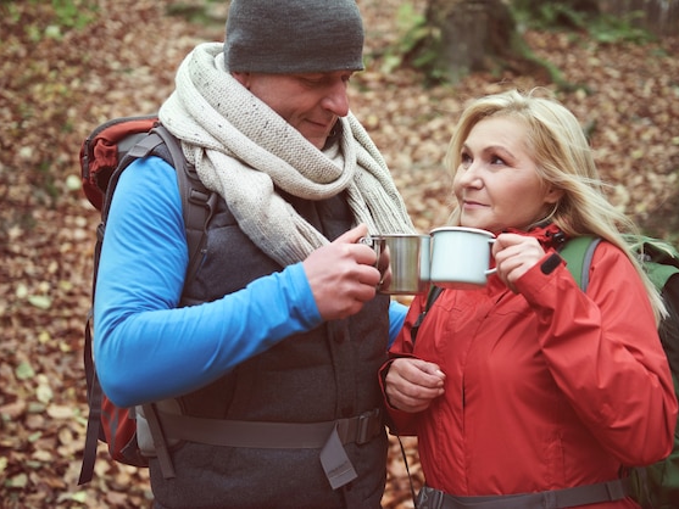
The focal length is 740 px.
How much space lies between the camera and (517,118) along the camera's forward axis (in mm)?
2491

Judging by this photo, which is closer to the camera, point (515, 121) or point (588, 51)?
point (515, 121)

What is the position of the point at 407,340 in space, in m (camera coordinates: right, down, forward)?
(0.24, 0.31, 2.62)

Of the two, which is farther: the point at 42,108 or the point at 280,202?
the point at 42,108

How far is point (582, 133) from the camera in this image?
257 cm

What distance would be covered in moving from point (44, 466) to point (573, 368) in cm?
384

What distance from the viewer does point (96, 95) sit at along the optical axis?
965cm

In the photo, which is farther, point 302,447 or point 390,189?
point 390,189

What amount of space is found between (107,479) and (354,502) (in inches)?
118

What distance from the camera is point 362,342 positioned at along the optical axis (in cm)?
243

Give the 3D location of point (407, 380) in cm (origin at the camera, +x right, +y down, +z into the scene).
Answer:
(21, 40, 232)

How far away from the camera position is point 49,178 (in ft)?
25.5

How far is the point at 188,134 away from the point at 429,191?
243 inches

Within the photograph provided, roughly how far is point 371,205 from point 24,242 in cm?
526

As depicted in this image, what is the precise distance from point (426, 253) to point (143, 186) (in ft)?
2.78

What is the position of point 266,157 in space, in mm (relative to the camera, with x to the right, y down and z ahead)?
(-219, -290, 2209)

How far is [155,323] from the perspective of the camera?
1.93m

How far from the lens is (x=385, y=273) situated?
7.13ft

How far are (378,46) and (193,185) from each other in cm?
1025

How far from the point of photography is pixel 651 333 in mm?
2099

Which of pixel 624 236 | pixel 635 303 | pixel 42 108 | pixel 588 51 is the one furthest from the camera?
pixel 588 51

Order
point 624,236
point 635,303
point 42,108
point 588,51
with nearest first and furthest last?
point 635,303 < point 624,236 < point 42,108 < point 588,51

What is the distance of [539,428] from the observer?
2.17m
